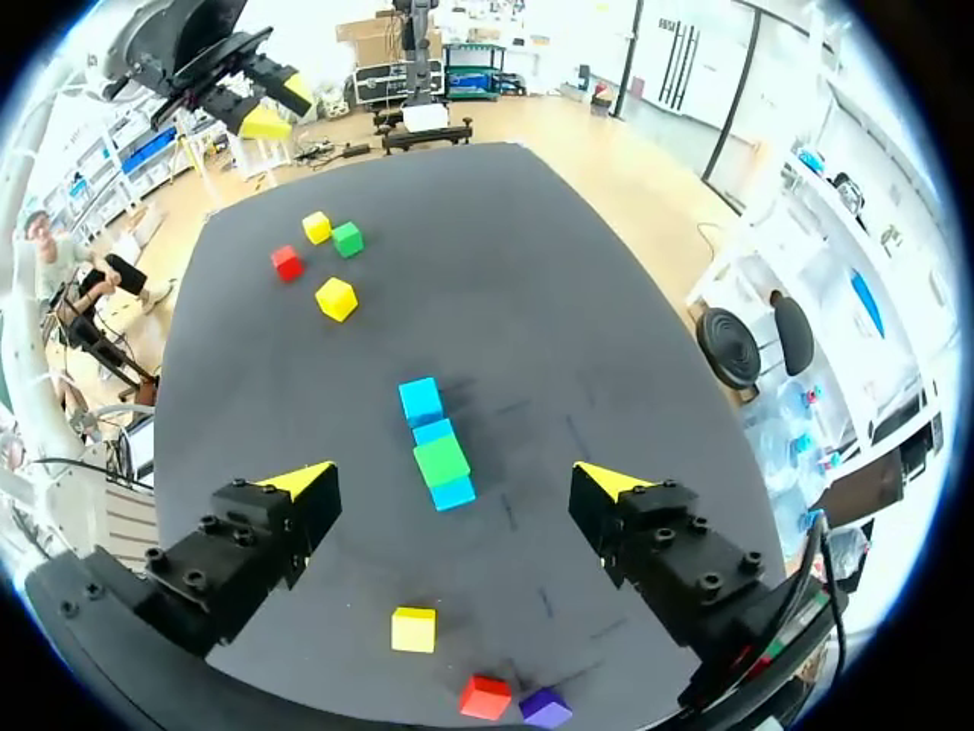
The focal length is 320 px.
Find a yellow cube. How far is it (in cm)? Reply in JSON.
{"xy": [337, 297], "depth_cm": 30.9}
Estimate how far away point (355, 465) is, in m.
0.255
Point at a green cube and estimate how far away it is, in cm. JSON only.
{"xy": [442, 460], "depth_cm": 20.5}
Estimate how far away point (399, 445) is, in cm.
26.7
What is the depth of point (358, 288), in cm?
35.4
